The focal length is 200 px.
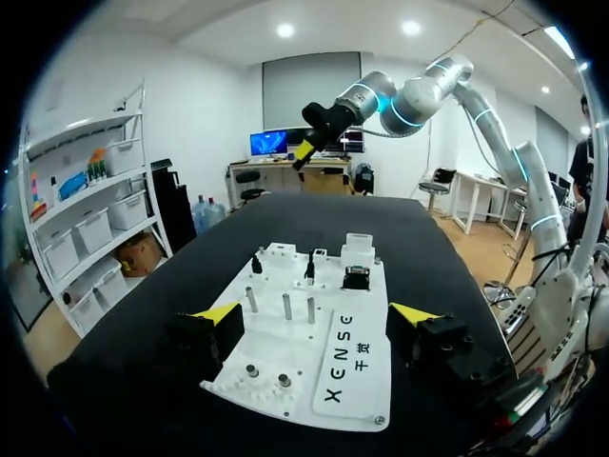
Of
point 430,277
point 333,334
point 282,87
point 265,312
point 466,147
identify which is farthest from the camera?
point 282,87

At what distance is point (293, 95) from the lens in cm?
279.4

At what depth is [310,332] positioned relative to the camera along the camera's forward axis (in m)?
0.221

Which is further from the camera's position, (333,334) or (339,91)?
(339,91)

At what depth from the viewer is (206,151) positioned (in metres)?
2.161

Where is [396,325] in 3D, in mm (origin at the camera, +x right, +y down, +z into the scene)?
(43, 49, 91)

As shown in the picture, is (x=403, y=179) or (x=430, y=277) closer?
(x=430, y=277)

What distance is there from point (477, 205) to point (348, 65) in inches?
118.37

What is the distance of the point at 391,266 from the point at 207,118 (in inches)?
107.98

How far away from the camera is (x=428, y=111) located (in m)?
0.323

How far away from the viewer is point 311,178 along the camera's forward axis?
73.04 inches

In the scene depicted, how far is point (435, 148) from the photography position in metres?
2.455

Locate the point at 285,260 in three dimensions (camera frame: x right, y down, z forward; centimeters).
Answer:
(-5.3, 5.2, 37.4)

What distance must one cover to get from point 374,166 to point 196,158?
2.503m

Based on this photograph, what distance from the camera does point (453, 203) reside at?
247.2 centimetres

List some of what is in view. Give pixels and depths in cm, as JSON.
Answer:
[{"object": "board", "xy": [285, 354], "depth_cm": 19.4}]

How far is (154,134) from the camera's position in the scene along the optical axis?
4.491 feet

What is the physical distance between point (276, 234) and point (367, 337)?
1.154ft
